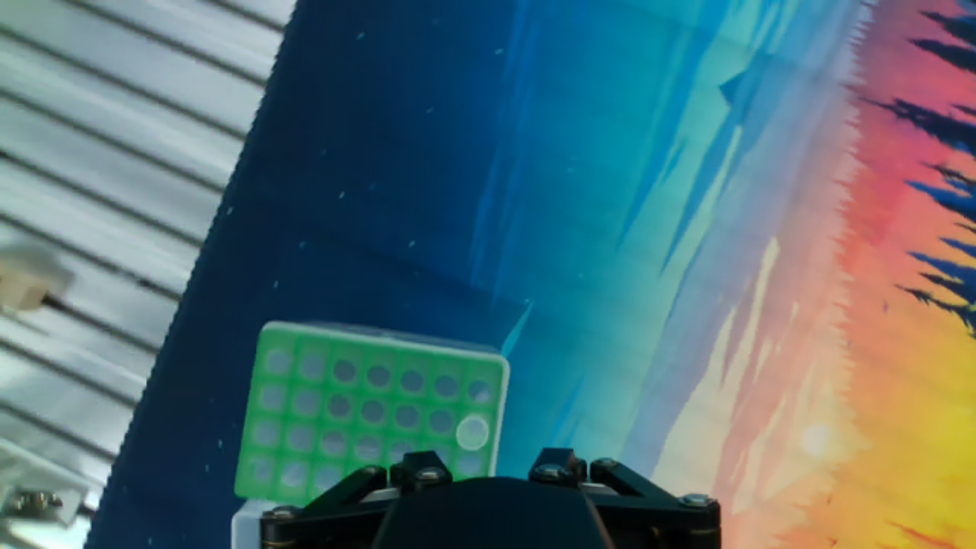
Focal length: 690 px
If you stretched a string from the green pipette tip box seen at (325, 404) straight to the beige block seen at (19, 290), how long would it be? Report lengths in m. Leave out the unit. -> 0.267
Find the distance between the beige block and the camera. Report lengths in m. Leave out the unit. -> 0.460
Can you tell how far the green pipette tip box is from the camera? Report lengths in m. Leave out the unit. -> 0.343
